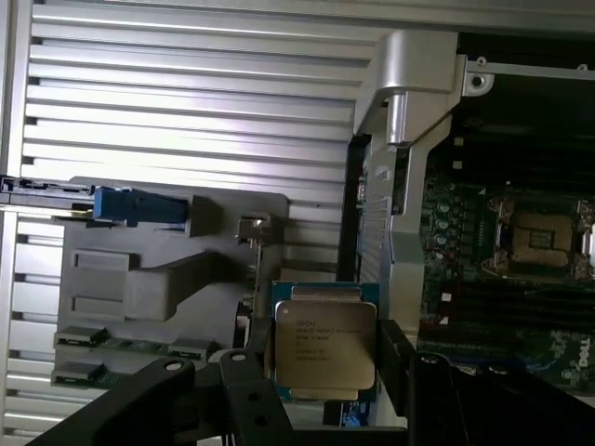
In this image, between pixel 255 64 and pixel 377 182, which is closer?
pixel 377 182

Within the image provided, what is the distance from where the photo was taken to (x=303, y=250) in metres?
0.356

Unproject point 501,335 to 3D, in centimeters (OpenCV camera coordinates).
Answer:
(18.7, 10.0, 33.2)

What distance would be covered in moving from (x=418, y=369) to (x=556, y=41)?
0.182 metres

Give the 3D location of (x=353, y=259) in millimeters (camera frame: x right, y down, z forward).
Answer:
(52, 30, 337)

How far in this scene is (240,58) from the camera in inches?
13.91

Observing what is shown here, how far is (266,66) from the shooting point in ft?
1.156

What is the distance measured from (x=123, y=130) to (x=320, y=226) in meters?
0.217

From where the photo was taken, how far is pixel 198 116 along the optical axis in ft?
1.172

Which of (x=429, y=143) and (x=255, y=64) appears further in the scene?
(x=255, y=64)

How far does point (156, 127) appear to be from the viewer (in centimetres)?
36.0

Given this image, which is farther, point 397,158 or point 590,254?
point 590,254

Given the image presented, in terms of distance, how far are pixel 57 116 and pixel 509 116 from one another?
16.34 inches

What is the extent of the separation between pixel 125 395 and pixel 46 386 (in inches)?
14.96

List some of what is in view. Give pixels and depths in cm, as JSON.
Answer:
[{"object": "cpu", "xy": [324, 345], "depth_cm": 13.7}, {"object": "socket", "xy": [539, 240], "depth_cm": 32.5}]

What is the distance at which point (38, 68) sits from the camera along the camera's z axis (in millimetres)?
362

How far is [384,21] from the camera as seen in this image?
34.9cm

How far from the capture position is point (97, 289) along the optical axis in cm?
34.9
